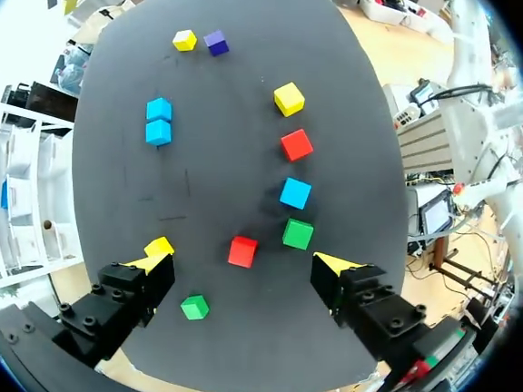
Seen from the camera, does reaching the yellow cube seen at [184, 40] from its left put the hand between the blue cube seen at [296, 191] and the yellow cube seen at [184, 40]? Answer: no
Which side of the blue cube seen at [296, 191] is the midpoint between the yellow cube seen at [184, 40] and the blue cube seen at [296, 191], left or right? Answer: left
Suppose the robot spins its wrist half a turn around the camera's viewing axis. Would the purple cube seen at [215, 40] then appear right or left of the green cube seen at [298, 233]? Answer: right
